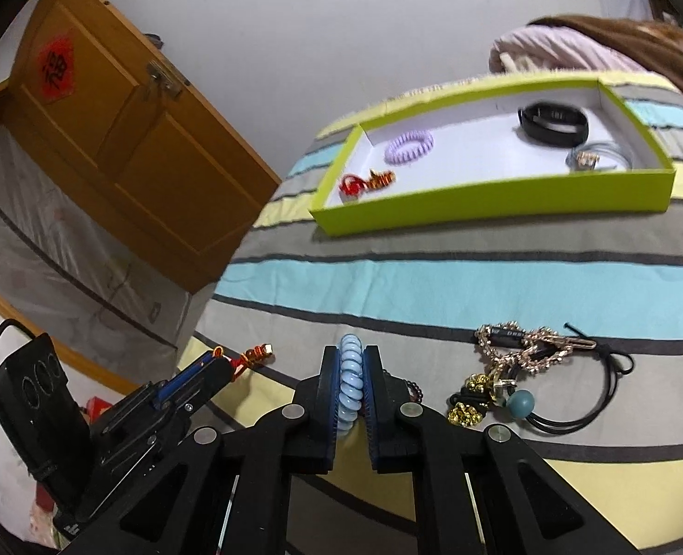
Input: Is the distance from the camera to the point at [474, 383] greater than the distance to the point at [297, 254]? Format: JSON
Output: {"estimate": false}
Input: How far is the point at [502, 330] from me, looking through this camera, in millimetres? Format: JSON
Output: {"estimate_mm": 124}
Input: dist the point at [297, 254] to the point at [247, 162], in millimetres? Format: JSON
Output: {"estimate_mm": 856}
